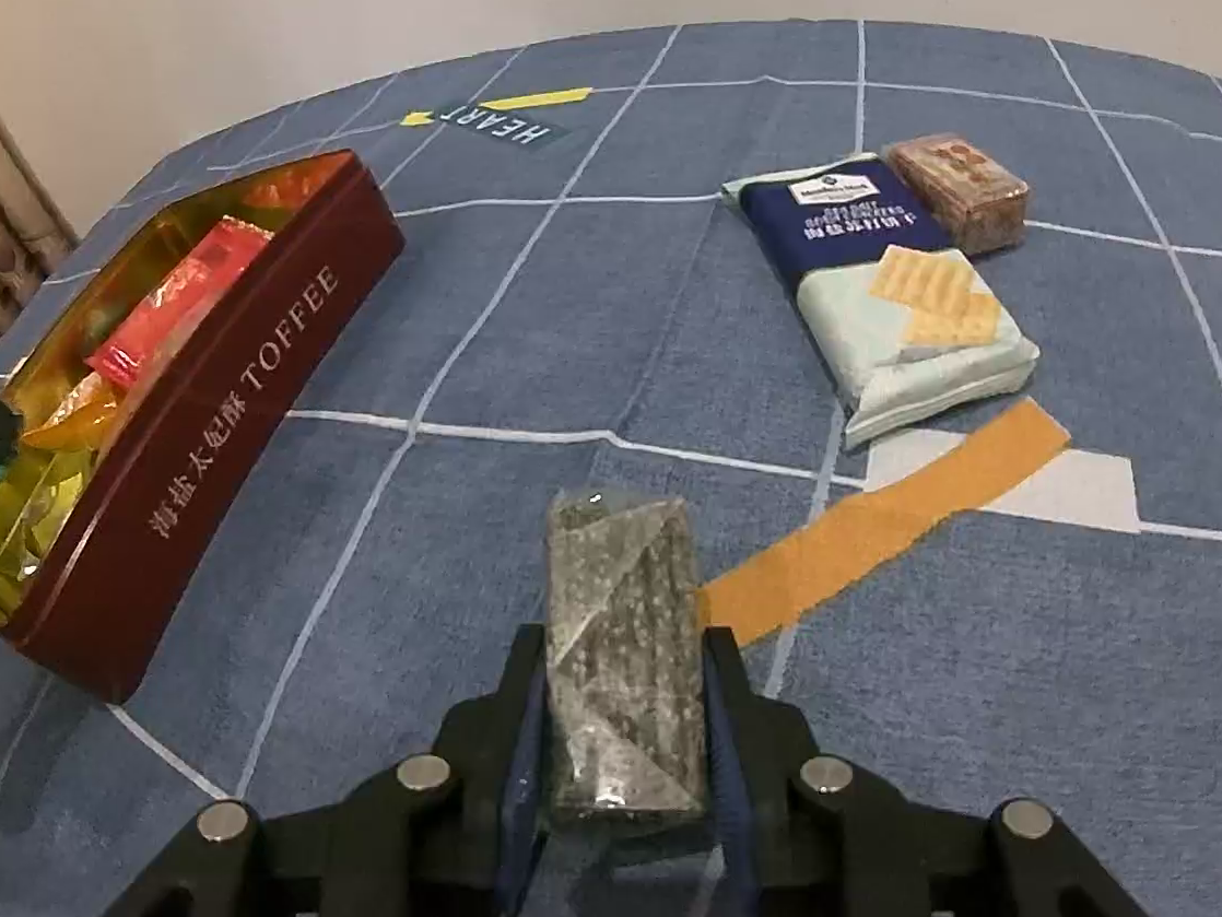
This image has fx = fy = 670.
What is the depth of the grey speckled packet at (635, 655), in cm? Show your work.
Physical span ~ 2.6 cm
Edge pixels: (546, 658), (699, 653)
Span in the image = sqrt((699 - 546)**2 + (658 - 653)**2) = 153 px
Depth = focal length * physical span / span in the image = 670 * 2.6 / 153 = 11.4 cm
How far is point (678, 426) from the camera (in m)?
0.179
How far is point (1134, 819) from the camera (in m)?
0.091
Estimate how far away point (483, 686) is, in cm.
14.6
